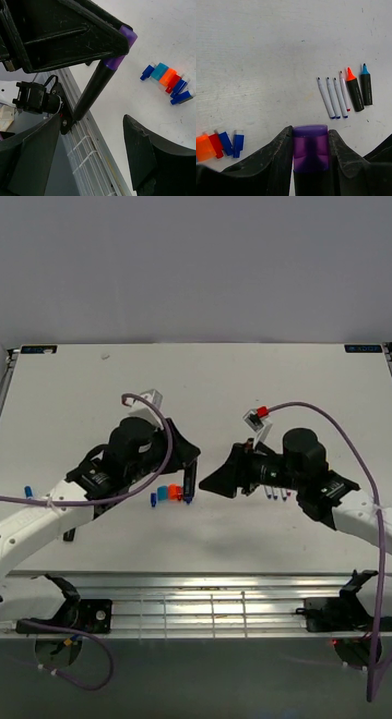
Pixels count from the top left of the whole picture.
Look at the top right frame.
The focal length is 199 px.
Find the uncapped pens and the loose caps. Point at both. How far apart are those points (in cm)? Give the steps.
Uncapped pens: at (345, 94), depth ≈ 42.3 cm
Loose caps: at (203, 147), depth ≈ 24.8 cm
Offset across the image ≈ 21.8 cm
Depth offset = 42.3 − 24.8 = 17.5 cm
Straight-line distance = √(offset across the image² + depth offset²) = √(21.8² + 17.5²) = 28.0 cm
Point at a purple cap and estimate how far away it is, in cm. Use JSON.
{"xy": [310, 149], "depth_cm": 12.3}
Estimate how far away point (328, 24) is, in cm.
42.2
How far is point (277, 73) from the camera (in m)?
0.339
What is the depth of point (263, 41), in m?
0.329
